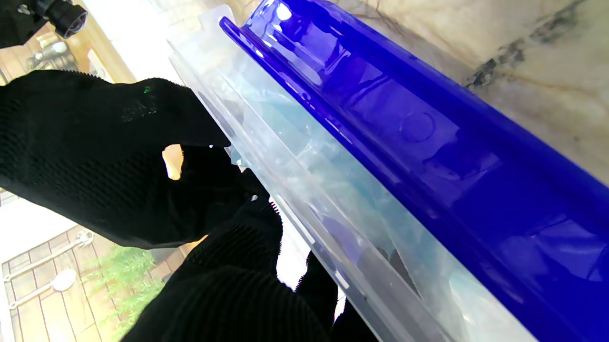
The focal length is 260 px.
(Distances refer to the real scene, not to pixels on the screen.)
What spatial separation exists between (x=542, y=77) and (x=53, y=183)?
0.16 meters

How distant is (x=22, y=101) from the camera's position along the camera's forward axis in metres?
0.10

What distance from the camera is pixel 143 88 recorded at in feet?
0.35

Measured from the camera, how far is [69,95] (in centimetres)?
9.9

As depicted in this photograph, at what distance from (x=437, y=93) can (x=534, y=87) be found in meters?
0.02

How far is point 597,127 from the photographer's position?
6.0 cm

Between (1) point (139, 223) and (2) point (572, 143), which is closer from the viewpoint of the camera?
(2) point (572, 143)

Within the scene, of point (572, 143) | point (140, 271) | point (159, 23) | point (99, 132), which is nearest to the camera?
point (572, 143)

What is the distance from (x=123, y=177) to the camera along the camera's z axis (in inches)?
4.31

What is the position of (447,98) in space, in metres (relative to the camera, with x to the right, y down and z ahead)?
(0.044, -0.024, 0.076)

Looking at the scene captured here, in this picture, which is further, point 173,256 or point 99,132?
point 173,256

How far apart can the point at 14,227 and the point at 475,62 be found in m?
0.63

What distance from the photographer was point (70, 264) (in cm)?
39.3

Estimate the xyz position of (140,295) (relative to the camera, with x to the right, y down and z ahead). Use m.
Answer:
(-0.229, 0.168, 0.377)

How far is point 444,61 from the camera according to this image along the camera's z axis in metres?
0.08

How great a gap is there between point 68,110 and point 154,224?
5.7 cm

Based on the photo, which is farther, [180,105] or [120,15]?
[120,15]

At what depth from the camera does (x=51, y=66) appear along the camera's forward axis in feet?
1.73

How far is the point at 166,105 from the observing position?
0.359 ft

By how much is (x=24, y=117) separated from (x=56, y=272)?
1.398 ft

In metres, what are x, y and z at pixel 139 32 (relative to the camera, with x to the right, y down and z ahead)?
(-0.352, -0.328, 0.571)

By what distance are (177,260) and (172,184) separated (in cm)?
32.7

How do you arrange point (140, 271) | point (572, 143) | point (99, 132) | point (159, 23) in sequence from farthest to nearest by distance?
1. point (159, 23)
2. point (140, 271)
3. point (99, 132)
4. point (572, 143)
